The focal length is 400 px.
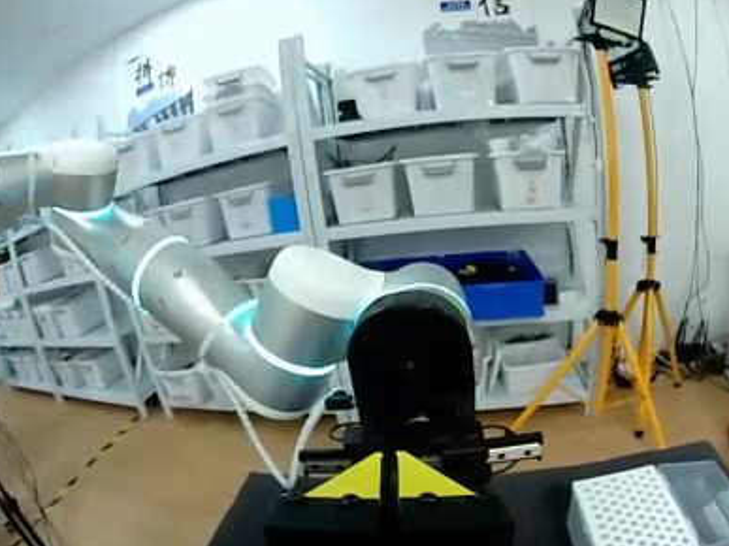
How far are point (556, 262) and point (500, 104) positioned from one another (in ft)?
3.040

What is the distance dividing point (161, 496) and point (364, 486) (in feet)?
6.165

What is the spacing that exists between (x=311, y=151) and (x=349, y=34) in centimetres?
86.4

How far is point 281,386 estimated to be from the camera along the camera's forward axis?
35.8cm

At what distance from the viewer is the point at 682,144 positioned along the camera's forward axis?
1.586 meters

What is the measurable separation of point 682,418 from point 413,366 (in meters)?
1.924

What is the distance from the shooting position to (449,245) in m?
2.050

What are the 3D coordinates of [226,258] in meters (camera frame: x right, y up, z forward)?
(-0.795, 0.093, 2.209)

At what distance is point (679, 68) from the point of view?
1.479 m

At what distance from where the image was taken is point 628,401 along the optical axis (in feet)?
5.134

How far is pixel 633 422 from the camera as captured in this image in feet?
4.648

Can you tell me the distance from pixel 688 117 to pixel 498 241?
4.553ft

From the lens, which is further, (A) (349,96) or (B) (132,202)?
(B) (132,202)

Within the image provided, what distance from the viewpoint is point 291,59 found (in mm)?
1459

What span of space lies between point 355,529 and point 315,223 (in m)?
1.585

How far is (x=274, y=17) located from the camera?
1916 mm

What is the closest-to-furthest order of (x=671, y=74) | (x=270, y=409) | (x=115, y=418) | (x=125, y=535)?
(x=270, y=409), (x=125, y=535), (x=671, y=74), (x=115, y=418)

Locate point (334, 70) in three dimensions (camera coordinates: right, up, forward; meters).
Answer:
(-0.174, 1.086, 1.931)

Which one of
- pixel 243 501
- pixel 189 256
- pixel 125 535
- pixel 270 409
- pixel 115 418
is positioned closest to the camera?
pixel 270 409

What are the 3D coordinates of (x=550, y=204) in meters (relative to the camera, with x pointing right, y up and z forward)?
(0.717, 0.282, 1.414)

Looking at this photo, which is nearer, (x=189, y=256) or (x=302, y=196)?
(x=189, y=256)

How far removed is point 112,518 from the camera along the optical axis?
4.163 feet
